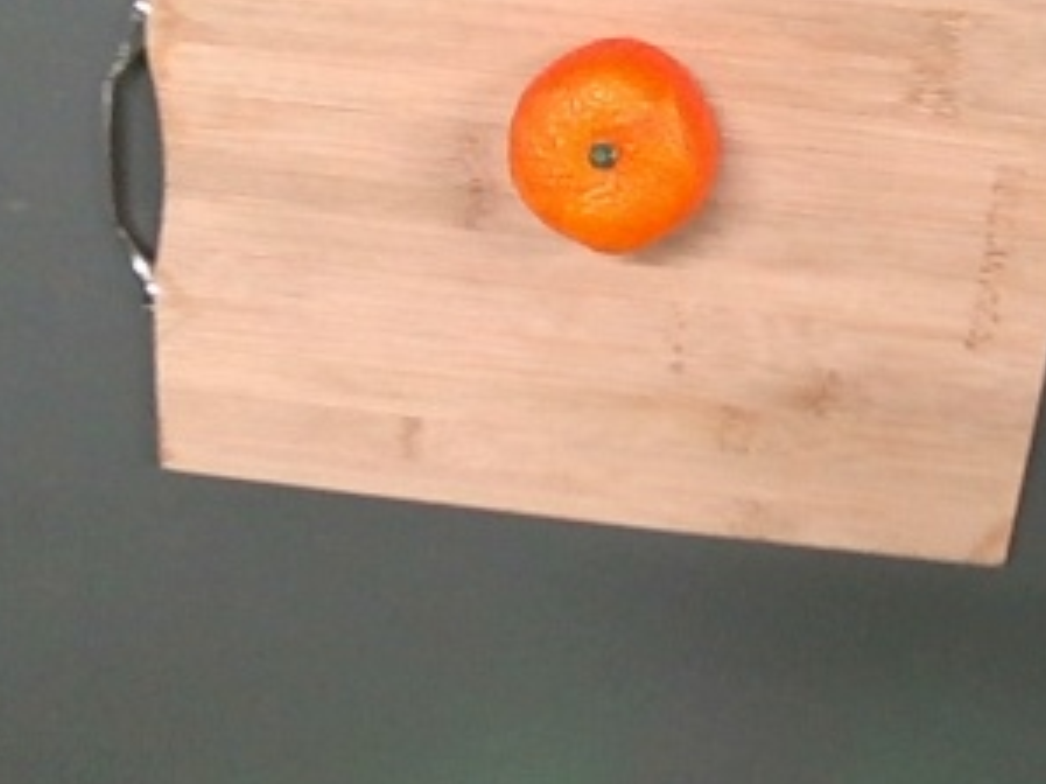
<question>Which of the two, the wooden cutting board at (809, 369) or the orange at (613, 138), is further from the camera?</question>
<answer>the wooden cutting board</answer>
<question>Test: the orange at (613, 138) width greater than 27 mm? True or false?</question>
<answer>true</answer>
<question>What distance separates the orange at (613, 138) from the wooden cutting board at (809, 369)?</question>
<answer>about 0.12 m</answer>
